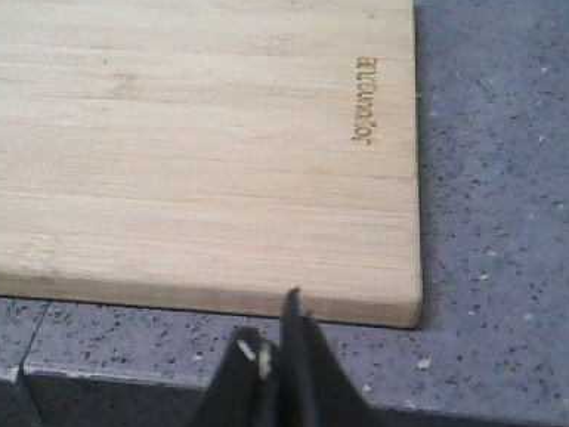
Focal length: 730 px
- What's the camera's distance to the spot at [494, 135]? (in cm) Roughly is fine. Return JSON.
- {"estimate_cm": 35}
- Answer this for the image: the spot at [228, 420] closer to the camera than the spot at [40, 173]? Return JSON.
- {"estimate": true}
- What distance separates the spot at [222, 328] from the camera? (in cm) Roughly is fine. Return JSON.
- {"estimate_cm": 27}
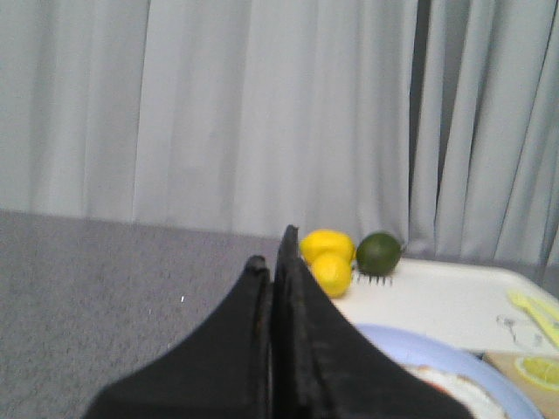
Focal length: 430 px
- What's the camera's distance to the spot at [514, 23]? (in cm) Roughly is fine. Return JSON.
- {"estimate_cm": 75}
- Answer this for the image: the spot at [152, 370] closer to the camera than the spot at [395, 40]? Return JSON.
- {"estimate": true}
- What distance separates the spot at [215, 99] from the camera? (in cm) Roughly is fine. Return JSON.
- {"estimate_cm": 76}
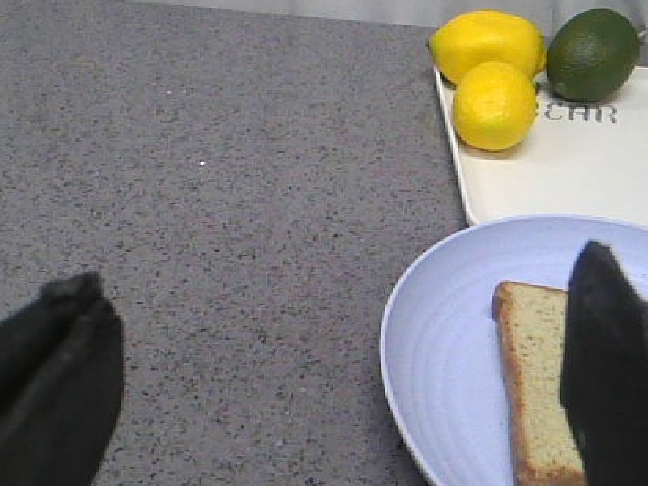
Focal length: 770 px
- What's the camera's distance to the spot at [555, 364]? (in cm) Roughly is fine. Return JSON.
- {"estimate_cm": 34}
- Answer this for the image: the spot at [593, 411] closer to the camera than the spot at [343, 469]? Return JSON.
- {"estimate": true}
- What distance separates the spot at [250, 112] from the camera? (in cm) Roughly is fine. Return JSON.
- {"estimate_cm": 56}
